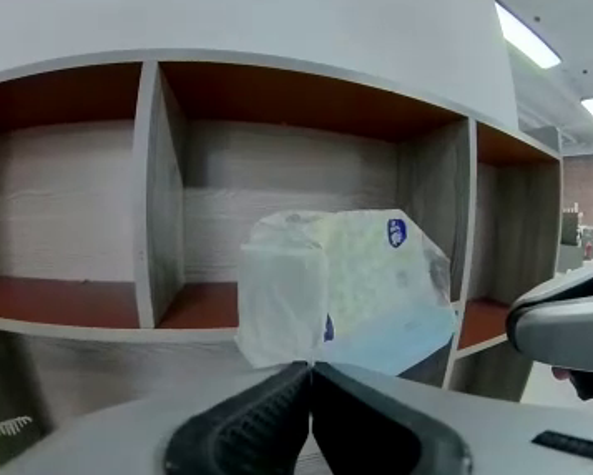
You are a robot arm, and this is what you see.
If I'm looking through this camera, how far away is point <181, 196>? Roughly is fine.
285 millimetres
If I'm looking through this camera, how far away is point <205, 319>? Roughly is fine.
199 millimetres
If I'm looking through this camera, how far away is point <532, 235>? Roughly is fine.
342 millimetres
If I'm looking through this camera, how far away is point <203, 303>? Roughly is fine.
236 millimetres
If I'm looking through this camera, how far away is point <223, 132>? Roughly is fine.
295 millimetres
